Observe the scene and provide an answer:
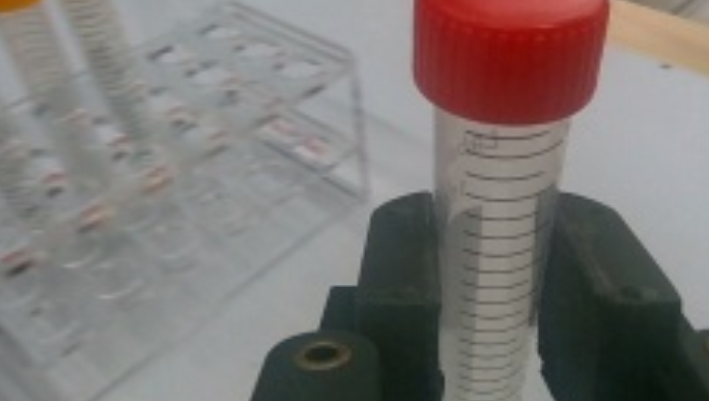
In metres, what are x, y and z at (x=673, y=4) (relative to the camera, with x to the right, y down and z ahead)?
(0.903, -0.556, 1.861)

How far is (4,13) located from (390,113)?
184mm

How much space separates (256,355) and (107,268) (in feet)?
0.196

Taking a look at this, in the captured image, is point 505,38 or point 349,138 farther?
point 349,138

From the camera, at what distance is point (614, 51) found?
39.0cm

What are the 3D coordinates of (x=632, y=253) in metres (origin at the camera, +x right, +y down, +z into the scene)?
(0.035, 0.007, 0.081)

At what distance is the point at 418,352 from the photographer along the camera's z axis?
0.075 metres

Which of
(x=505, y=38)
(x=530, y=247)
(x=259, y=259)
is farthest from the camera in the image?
(x=259, y=259)

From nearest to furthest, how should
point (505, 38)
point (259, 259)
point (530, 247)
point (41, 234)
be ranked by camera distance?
point (505, 38) → point (530, 247) → point (41, 234) → point (259, 259)

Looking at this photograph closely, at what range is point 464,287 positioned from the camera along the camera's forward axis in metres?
0.087

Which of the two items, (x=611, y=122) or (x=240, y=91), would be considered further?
(x=611, y=122)

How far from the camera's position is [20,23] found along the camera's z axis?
23.4 centimetres

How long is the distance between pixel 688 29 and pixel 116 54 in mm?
365

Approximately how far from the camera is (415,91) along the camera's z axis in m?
0.375

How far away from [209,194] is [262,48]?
0.204 ft

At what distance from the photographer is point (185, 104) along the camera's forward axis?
258 mm

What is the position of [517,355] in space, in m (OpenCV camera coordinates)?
(0.024, 0.023, 0.096)

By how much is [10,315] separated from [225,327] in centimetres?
7.8

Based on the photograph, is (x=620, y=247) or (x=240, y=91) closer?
(x=620, y=247)

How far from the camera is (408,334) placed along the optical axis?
7.4 centimetres

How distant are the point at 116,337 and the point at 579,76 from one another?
0.237 meters

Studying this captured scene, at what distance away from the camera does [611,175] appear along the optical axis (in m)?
0.309

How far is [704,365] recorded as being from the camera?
65 millimetres
